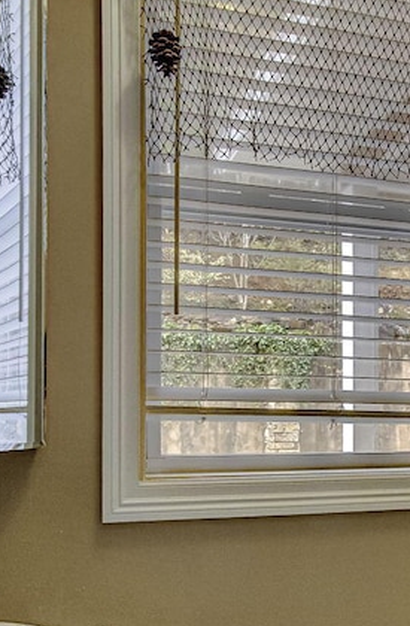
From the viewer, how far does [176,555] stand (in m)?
1.50

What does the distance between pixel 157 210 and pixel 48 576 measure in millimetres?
814

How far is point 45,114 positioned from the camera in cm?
158

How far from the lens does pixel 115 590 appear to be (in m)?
1.46

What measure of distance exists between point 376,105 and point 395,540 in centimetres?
103

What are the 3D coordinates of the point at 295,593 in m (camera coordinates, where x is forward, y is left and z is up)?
(1.54, -0.20, -0.64)

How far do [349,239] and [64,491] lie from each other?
0.88m

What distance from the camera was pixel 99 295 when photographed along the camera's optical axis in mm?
1551

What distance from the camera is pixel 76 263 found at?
156cm

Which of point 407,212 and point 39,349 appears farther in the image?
point 407,212

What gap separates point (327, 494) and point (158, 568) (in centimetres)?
41

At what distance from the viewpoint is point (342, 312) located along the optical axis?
5.66 ft

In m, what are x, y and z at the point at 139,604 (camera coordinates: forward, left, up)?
(1.46, 0.14, -0.62)

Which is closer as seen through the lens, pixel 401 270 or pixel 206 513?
pixel 206 513

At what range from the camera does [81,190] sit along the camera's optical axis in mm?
1581

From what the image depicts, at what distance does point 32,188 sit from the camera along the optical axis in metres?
1.51

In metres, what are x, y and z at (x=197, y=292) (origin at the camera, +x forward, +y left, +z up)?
(1.64, 0.01, 0.04)

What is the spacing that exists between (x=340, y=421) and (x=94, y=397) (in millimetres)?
563

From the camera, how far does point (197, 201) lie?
1677 mm

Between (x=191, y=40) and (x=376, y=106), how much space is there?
1.48 ft
